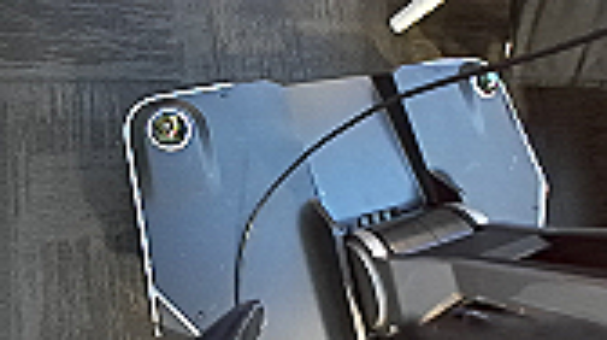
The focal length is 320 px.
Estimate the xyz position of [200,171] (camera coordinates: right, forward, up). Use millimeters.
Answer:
(-135, 443, 10)

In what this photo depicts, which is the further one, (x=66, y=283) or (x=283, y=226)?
(x=66, y=283)

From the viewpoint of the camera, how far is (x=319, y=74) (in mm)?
810

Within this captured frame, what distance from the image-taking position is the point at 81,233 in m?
0.613

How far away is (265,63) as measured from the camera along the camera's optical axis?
77.1 cm

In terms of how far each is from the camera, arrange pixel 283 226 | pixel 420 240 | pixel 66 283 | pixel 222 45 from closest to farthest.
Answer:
pixel 420 240, pixel 283 226, pixel 66 283, pixel 222 45

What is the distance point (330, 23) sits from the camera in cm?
84.0

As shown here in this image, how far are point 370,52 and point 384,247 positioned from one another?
0.651m

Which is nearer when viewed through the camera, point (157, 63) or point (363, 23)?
point (157, 63)

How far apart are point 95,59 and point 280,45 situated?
1.315 ft

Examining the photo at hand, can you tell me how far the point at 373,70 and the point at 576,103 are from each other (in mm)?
734

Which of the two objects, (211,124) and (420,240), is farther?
(211,124)

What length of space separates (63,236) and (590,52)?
120.7cm

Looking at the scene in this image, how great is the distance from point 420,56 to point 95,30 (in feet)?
2.633

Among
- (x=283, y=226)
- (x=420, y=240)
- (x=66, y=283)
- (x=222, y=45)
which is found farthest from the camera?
(x=222, y=45)

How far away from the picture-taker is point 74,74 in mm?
646

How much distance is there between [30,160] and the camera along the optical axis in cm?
60.5

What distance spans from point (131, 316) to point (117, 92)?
0.449 metres

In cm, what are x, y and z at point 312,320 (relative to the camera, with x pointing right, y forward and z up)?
(1.7, 41.4, -18.1)

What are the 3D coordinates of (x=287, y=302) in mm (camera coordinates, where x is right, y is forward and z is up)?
(-16, 419, -159)

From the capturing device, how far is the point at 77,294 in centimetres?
59.7

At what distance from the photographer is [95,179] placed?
63.2 cm

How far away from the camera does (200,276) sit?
1.357ft
